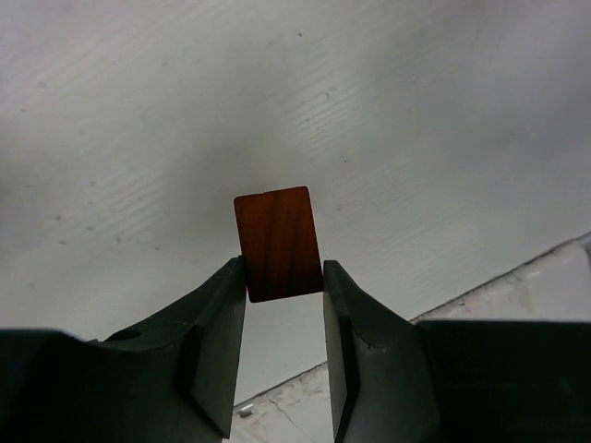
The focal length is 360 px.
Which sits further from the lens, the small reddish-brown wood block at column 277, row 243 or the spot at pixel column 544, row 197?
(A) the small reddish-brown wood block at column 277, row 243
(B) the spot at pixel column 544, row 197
B

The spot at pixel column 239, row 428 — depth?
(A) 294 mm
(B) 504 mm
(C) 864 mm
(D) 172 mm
A

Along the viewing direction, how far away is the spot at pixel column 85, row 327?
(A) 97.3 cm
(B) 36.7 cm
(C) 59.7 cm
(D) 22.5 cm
D

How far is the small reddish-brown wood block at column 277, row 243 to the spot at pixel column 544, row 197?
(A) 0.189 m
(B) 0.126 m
A

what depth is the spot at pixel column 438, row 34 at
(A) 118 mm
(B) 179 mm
B

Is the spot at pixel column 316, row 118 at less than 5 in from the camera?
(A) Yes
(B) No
B

